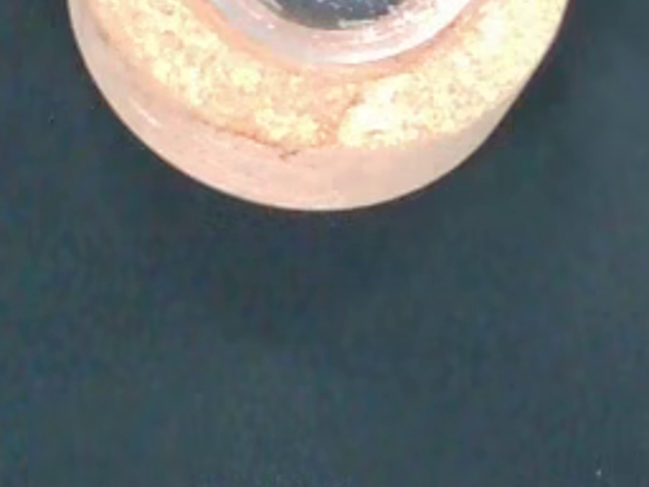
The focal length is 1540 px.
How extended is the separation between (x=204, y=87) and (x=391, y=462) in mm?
67

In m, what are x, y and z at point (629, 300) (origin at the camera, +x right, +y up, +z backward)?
(0.052, -0.010, -0.261)

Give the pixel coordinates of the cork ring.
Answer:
(300, 125)

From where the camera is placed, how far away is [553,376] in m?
0.26

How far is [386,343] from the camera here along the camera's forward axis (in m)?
0.25

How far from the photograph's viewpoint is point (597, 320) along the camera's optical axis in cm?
25.9

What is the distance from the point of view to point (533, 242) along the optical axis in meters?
0.26

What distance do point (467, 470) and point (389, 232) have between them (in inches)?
1.63

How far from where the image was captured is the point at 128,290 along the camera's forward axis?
0.815 feet

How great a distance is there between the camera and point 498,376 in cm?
25.4

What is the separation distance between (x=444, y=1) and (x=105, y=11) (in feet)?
0.17

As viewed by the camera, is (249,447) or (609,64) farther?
(609,64)

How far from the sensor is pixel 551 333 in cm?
25.7

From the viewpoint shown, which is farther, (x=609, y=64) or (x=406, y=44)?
(x=609, y=64)

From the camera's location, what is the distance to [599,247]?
0.26m

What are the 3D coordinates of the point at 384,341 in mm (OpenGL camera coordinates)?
(10, -16, -253)

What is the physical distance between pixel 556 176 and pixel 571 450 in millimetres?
47
